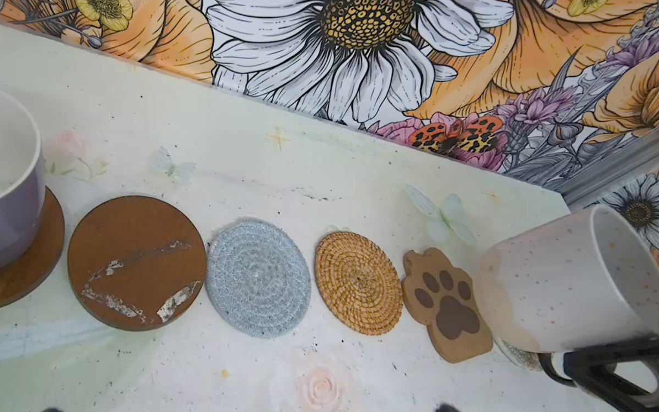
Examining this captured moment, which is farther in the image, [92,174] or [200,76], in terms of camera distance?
[200,76]

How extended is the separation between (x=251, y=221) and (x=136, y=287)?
0.130 metres

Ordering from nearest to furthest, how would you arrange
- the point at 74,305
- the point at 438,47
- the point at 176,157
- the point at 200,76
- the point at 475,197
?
the point at 74,305 → the point at 176,157 → the point at 200,76 → the point at 438,47 → the point at 475,197

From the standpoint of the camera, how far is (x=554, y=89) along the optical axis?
2.000 ft

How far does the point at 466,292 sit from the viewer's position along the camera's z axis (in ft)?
1.576

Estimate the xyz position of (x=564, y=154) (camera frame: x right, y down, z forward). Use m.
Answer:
(0.389, -0.081, 0.747)

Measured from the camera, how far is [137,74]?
385mm

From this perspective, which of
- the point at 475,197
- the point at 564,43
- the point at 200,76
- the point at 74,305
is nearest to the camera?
the point at 74,305

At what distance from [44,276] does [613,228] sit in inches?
16.67

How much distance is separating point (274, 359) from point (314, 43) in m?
0.340

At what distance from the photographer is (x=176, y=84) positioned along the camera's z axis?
1.345 feet

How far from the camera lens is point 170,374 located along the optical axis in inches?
9.98

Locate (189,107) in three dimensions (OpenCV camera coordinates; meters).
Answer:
(-0.161, -0.104, 0.402)

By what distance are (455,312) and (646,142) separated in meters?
0.512

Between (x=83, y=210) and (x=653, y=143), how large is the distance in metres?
0.856

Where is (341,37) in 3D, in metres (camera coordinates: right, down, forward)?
(0.008, -0.186, 0.461)

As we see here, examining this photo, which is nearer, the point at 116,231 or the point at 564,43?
the point at 116,231

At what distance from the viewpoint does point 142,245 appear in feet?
0.912

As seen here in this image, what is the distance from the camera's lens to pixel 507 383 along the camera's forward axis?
1.463ft

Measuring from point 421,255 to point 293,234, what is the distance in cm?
16.9

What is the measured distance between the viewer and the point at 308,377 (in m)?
0.316

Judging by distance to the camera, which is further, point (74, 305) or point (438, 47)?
point (438, 47)

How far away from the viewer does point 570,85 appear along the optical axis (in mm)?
611
